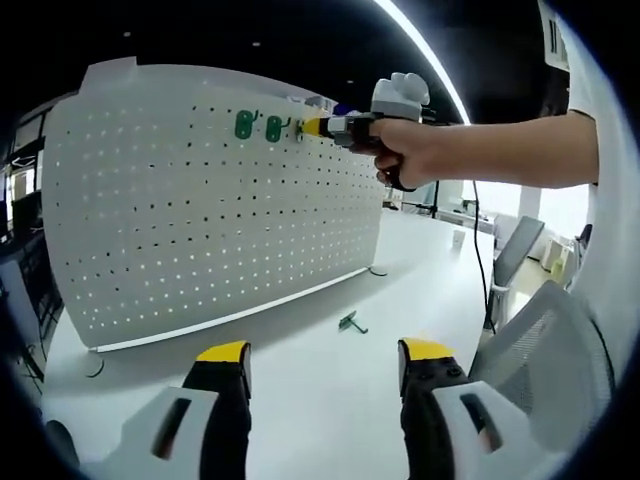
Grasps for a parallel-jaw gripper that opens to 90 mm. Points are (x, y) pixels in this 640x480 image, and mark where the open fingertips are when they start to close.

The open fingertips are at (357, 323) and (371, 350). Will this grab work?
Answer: No

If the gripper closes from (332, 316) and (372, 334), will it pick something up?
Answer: Yes

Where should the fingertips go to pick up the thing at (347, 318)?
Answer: [[333, 332], [360, 312]]

